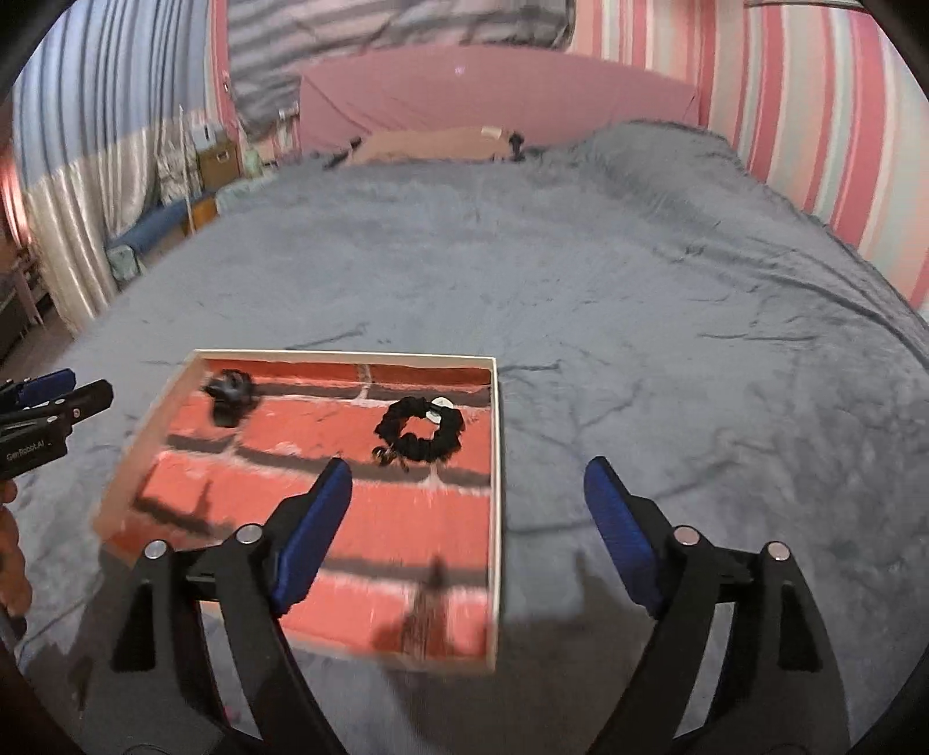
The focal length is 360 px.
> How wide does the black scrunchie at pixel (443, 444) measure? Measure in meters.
0.069 m
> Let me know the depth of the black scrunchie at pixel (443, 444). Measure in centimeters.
27.2 cm
